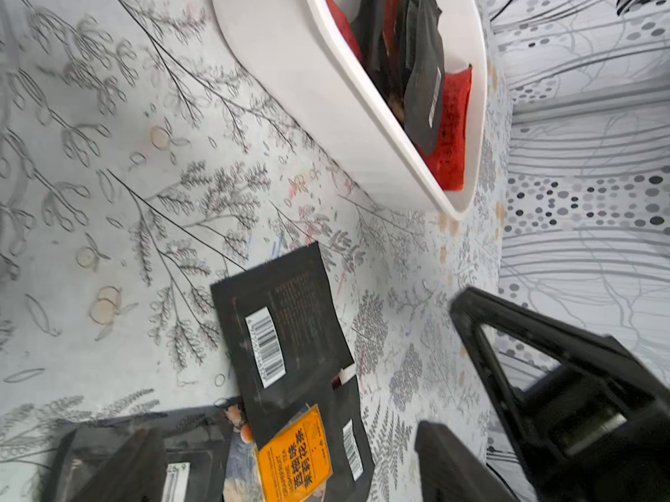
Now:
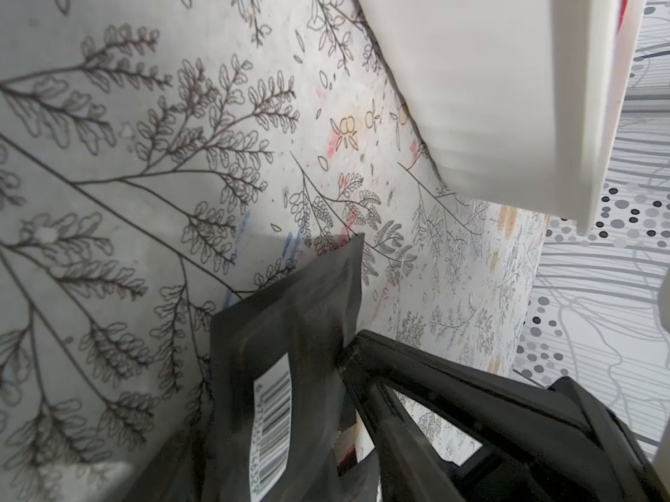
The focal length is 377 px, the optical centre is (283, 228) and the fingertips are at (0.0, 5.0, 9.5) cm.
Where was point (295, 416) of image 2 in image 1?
[282, 343]
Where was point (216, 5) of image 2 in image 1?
[225, 143]
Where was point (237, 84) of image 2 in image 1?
[239, 173]
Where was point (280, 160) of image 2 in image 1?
[264, 205]
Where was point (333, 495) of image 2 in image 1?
[330, 398]
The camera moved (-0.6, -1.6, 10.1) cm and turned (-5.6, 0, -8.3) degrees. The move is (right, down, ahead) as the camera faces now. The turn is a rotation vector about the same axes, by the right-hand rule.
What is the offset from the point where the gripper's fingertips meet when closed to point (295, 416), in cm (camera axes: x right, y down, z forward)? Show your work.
In image 1: (282, 343)
Lens distortion: small
With the camera's turn undone = (282, 343) rotated by (5.6, 0, 8.3) degrees = (268, 303)
Parallax in y = 303 - 416 = -113 px
Pixels from centre = 303 - 228 = 75 px
Depth = (focal length × move down - pixels from centre × move ahead) / parallax = (377 × (-1.6) - 75 × 10.1) / (-113) = (-603.2 - 757.5) / (-113) = -1360.7 / (-113) = 12.0 cm
Right of the camera ≈ 0.4 cm
Down from the camera ≈ 5.6 cm
Offset = (right, down, depth) - fingertips = (0.4, 5.6, 12.0) - (0.0, 5.0, 9.5) = (0.4, 0.6, 2.5) cm
Is that point where the fingertips would close? no
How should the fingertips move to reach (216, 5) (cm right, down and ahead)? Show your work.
In image 1: (225, 143)
Lens distortion: small
With the camera's turn undone = (225, 143) rotated by (5.6, 0, 8.3) degrees = (239, 96)
Parallax in y = 96 - 5 = 91 px
Pixels from centre = 96 - 228 = -132 px
Depth = (focal length × move down - pixels from centre × move ahead) / parallax = (377 × (-1.6) - (-132) × 10.1) / 91 = (-603.2 - (-1333.2)) / 91 = 730 / 91 = 8.0 cm
Right of the camera ≈ -1.4 cm
Down from the camera ≈ -4.4 cm
Offset = (right, down, depth) - fingertips = (-1.4, -4.4, 8.0) - (0.0, 5.0, 9.5) = (-1.4, -9.4, -1.5) cm
Is that point where the fingertips would close? no
